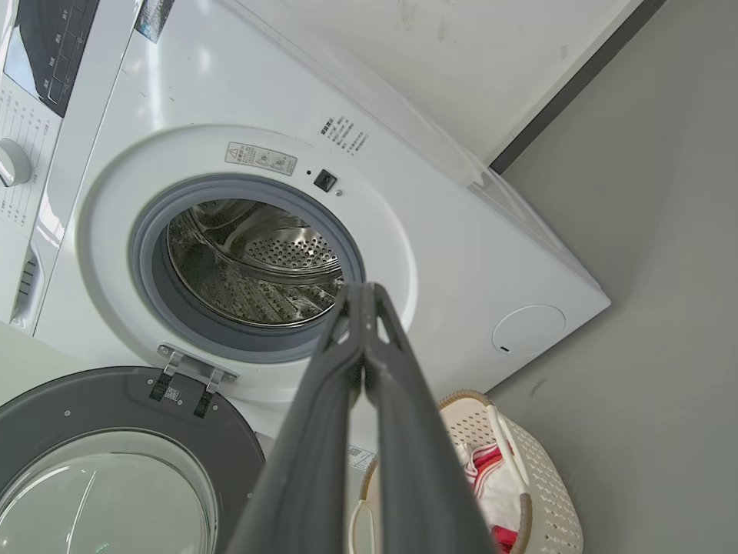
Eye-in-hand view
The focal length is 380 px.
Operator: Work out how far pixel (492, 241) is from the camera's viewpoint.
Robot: Maybe 508 mm.
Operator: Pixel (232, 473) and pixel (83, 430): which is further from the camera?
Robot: It's pixel (232, 473).
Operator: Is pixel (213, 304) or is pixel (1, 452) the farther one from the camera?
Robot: It's pixel (213, 304).
